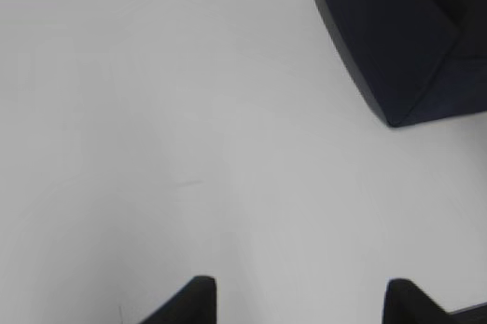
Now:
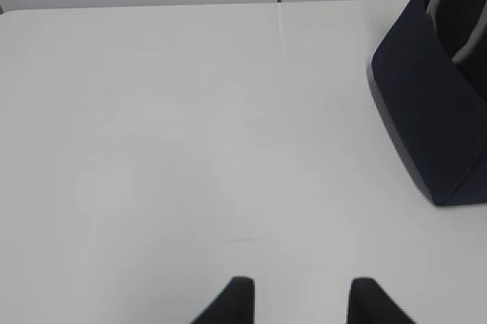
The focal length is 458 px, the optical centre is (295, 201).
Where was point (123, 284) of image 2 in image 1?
[61, 246]
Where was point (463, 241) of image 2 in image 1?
[419, 163]
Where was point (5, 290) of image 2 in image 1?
out of view
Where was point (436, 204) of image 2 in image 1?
[390, 125]
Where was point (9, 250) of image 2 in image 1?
out of view
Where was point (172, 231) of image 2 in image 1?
[108, 181]
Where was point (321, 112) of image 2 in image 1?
[261, 27]
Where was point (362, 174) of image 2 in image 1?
[312, 98]
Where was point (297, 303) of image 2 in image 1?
[254, 246]
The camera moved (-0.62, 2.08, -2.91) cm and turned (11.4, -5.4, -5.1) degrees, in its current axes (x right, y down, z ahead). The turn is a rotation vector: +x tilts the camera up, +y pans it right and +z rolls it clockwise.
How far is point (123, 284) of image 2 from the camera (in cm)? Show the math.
In image 1: (61, 246)
Lens distortion: small
Without the rotation = (61, 246) rotated by (-11.4, 5.4, 5.1) degrees = (99, 318)
Shift in y = 318 − 284 = 34 px
Pixels from centre = 318 − 201 = 117 px
Depth = (focal length × move down − pixels from centre × move ahead) ÷ shift = (458 × 2.08 − 117 × (-2.91)) ÷ 34 = (952.64 − (-340.47)) ÷ 34 = 1293.11 ÷ 34 = 38.0 cm
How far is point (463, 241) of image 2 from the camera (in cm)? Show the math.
In image 1: (419, 163)
Lens distortion: small
Without the rotation = (419, 163) rotated by (-11.4, 5.4, 5.1) degrees = (467, 268)
Shift in y = 268 − 241 = 27 px
Pixels from centre = 268 − 201 = 67 px
Depth = (focal length × move down − pixels from centre × move ahead) ÷ shift = (458 × 2.08 − 67 × (-2.91)) ÷ 27 = (952.64 − (-194.97)) ÷ 27 = 1147.61 ÷ 27 = 42.5 cm
